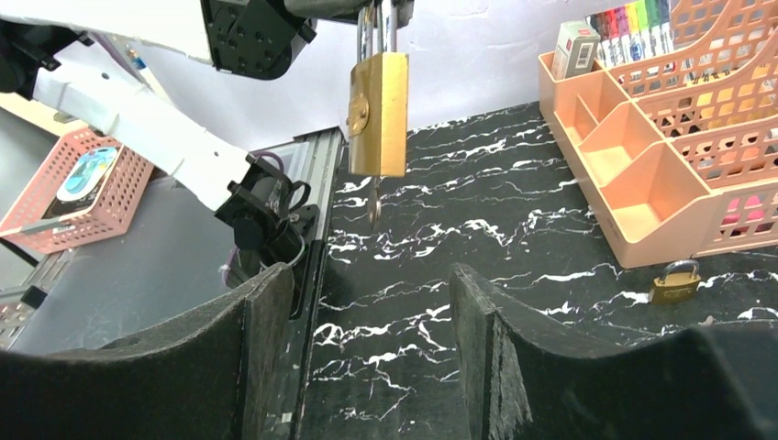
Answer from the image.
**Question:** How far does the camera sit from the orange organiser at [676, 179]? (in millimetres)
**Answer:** 385 millimetres from the camera.

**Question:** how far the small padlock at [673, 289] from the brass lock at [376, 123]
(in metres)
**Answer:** About 0.356 metres apart.

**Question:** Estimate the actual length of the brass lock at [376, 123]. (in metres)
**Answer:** 0.039 metres end to end.

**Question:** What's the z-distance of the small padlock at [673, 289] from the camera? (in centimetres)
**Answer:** The depth is 35.4 centimetres.

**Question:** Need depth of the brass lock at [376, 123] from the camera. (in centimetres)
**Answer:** Estimated at 12.9 centimetres.

